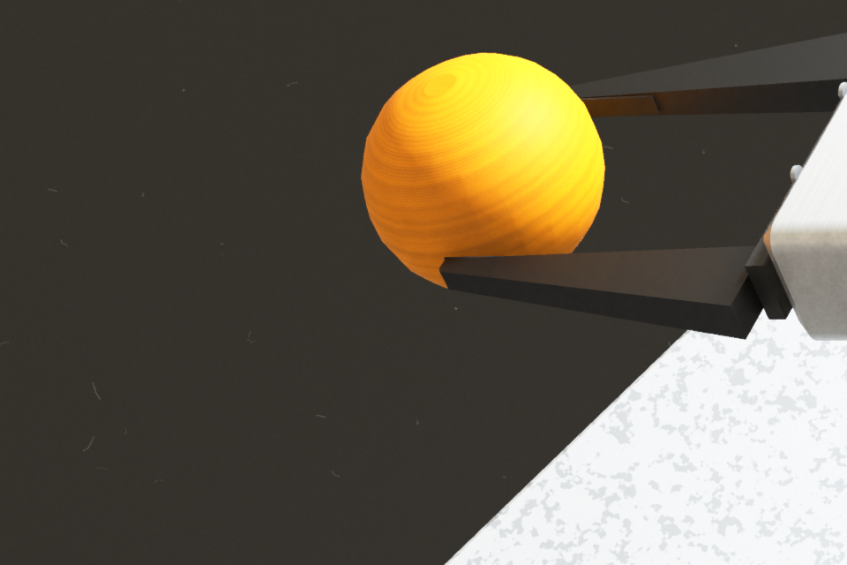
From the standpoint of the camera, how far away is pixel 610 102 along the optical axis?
101.8 cm

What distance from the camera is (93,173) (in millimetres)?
2600

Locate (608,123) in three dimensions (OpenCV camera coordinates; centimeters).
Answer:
(13.0, -11.2, 255.4)

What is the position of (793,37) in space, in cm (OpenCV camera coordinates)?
(26.1, -17.3, 256.7)

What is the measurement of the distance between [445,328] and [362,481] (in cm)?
12.7

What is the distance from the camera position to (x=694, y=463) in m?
1.371

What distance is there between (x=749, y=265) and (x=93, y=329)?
64.81 inches

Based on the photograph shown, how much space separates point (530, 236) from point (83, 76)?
169.1 centimetres

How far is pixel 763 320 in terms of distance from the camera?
4.588 feet

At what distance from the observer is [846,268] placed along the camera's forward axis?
901mm

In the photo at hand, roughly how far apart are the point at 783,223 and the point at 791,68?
0.092 metres

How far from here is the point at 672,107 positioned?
1009 millimetres

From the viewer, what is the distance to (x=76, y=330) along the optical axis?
8.315ft

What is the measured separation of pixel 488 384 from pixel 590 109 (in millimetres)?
1443

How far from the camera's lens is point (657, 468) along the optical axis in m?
1.373

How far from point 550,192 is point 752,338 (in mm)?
426

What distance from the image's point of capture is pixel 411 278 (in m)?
2.514

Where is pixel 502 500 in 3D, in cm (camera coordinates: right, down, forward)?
(5.2, 14.4, 241.4)

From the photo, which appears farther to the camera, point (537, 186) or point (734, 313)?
point (537, 186)

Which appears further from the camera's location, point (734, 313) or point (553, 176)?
point (553, 176)

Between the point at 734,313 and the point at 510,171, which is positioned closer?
the point at 734,313
